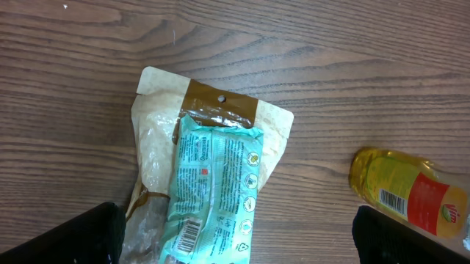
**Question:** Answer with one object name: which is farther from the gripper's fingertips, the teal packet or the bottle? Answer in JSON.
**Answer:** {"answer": "bottle"}

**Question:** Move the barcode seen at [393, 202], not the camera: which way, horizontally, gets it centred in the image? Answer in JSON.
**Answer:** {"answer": "left"}

